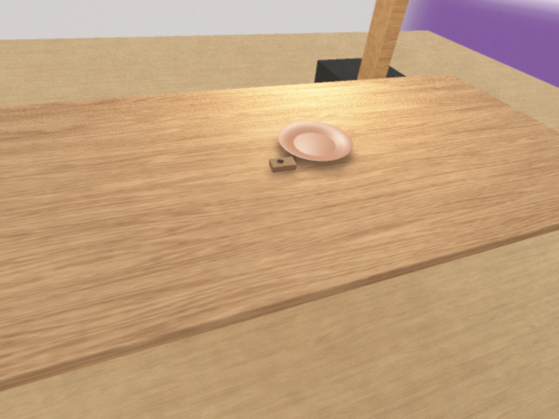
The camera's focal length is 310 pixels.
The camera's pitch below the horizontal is 44°.
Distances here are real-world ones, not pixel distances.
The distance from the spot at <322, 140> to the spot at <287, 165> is 17.5 centimeters.
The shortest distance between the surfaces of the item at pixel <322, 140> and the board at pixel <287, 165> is 0.7 centimeters.
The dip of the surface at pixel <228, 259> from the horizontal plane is 0°.
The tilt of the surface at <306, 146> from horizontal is 0°.
